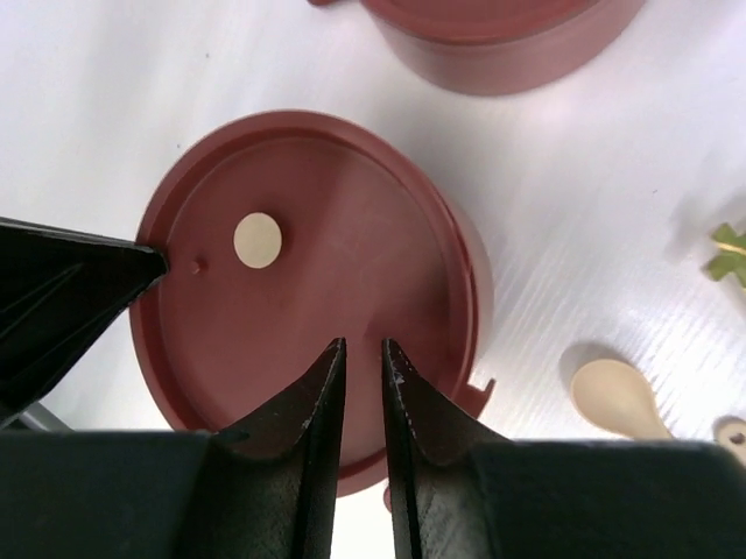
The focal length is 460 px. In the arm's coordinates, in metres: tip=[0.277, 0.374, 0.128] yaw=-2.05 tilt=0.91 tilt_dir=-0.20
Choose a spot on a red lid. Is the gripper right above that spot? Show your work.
Red lid: at (371, 267)
Where the gripper would land: (379, 338)
Gap right in the picture ≈ -0.004 m
Gap up in the picture ≈ 0.026 m
Picture right, in the arm's axes = (cos(yaw), sin(yaw)) = (cos(-2.05), sin(-2.05)) = (-0.461, -0.887)
Picture up, in the arm's axes = (-sin(yaw), cos(yaw)) = (0.887, -0.461)
Move = gap right × picture right + gap up × picture up = -0.004 × (-0.461, -0.887) + 0.026 × (0.887, -0.461) = (0.025, -0.008) m
Goal = tip + move = (0.277, 0.374) + (0.025, -0.008) = (0.302, 0.366) m
Length of the move = √(0.025² + (-0.008)²) = 0.026 m
Lined up (within 0.02 m)? 0.026 ≥ 0.02, so no
